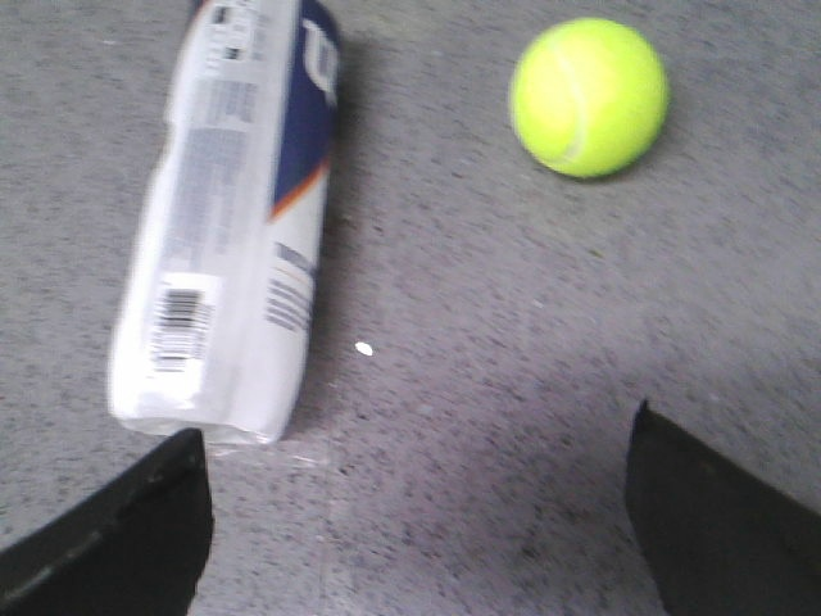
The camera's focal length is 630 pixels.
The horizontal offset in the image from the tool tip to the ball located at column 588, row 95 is 73 mm right.
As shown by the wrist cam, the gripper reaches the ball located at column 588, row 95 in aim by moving up.
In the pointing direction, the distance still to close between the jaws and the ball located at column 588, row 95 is 172 mm.
